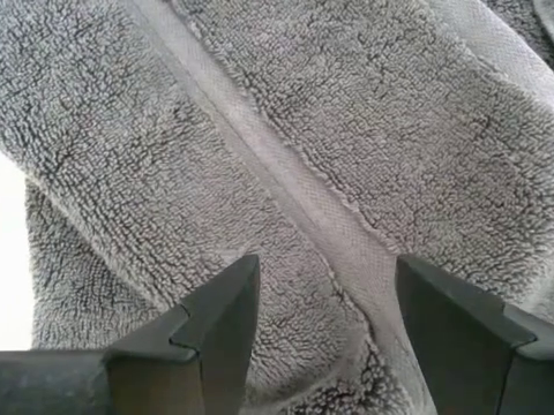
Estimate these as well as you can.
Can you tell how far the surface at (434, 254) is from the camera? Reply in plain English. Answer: Its depth is about 5.5 in.
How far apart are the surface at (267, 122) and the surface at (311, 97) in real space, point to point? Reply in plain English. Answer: Roughly 0.8 in.
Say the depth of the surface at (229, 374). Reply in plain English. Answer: Estimated at 2.9 in.
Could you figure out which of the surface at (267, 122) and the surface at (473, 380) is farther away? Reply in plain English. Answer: The surface at (267, 122) is more distant.
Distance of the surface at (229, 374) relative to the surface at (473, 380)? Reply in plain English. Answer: I'd say 1.8 in.
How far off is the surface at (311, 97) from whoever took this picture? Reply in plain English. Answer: 6.2 in.
